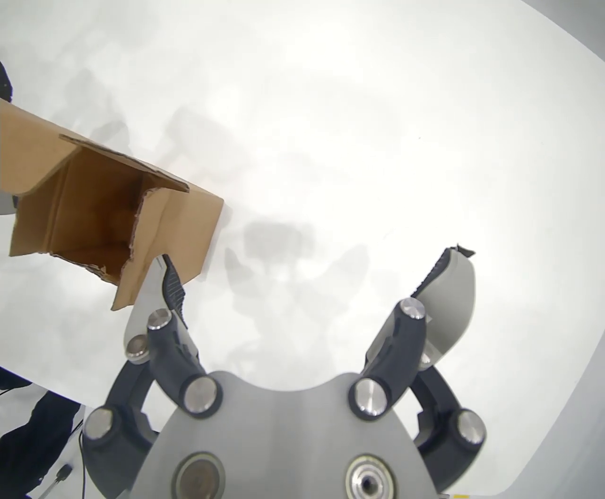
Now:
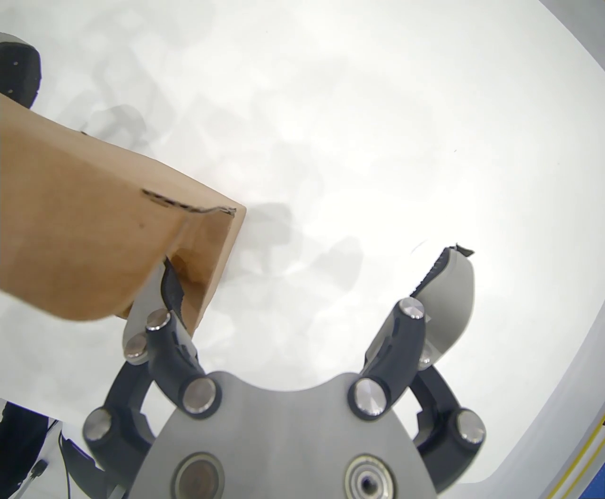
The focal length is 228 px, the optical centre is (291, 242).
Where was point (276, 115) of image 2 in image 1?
[249, 122]
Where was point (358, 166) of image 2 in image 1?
[327, 162]
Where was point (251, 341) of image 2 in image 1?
[238, 329]
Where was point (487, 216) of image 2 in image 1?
[467, 202]
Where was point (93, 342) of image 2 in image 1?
[101, 328]
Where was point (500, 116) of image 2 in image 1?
[470, 103]
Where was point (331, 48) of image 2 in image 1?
[295, 61]
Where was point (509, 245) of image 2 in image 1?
[497, 232]
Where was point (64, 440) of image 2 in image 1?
[85, 440]
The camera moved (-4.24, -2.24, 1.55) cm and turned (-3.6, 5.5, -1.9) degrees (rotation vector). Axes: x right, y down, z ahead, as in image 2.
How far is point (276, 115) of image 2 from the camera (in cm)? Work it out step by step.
In image 1: (249, 122)
Lens distortion: small
Without the rotation = (249, 122) rotated by (3.6, -5.5, 1.9) degrees = (228, 98)
Parallax in x = 228 - 276 = -48 px
Pixels from centre = 228 - 291 = -63 px
Depth = (focal length × move right - pixels from centre × move ahead) / parallax = (228 × (-4.24) - (-63) × 1.55) / (-48) = (-966.72 - (-97.65)) / (-48) = -869.07 / (-48) = 18.1 cm
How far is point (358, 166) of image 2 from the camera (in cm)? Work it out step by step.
In image 1: (327, 162)
Lens distortion: small
Without the rotation = (327, 162) rotated by (3.6, -5.5, 1.9) degrees = (308, 147)
Parallax in x = 308 - 358 = -50 px
Pixels from centre = 308 - 291 = 17 px
Depth = (focal length × move right - pixels from centre × move ahead) / parallax = (228 × (-4.24) - 17 × 1.55) / (-50) = (-966.72 - 26.35) / (-50) = -993.07 / (-50) = 19.9 cm
